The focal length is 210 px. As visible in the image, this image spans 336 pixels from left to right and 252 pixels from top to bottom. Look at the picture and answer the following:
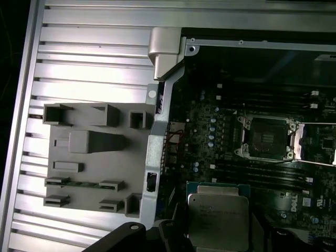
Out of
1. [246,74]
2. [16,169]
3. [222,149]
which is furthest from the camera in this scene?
[16,169]

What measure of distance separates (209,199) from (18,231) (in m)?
0.461

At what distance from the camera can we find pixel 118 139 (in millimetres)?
364

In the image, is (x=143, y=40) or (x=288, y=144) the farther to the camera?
(x=143, y=40)

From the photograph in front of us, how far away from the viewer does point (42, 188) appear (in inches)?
16.33

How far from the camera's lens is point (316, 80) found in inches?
11.98

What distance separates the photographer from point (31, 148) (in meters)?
0.426

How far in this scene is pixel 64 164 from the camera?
0.393 m

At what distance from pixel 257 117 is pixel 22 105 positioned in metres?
0.464

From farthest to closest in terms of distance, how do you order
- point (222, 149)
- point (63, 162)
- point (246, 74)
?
1. point (63, 162)
2. point (222, 149)
3. point (246, 74)

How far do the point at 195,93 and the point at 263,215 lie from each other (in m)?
0.260

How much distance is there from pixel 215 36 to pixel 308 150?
0.243 metres

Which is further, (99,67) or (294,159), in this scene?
(99,67)

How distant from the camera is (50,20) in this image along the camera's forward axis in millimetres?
440

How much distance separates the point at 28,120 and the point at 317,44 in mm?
497

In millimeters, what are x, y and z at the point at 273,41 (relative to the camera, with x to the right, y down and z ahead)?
(107, -89, 207)

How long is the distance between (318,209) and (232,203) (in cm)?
27.7

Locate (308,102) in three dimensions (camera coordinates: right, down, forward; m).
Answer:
(0.223, -0.044, 0.325)

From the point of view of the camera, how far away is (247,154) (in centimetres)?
34.0

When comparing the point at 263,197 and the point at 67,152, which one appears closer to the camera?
the point at 263,197

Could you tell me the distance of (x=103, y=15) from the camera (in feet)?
1.379

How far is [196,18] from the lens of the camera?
38.6cm

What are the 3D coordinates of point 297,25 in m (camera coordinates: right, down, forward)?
(0.226, -0.181, 0.355)
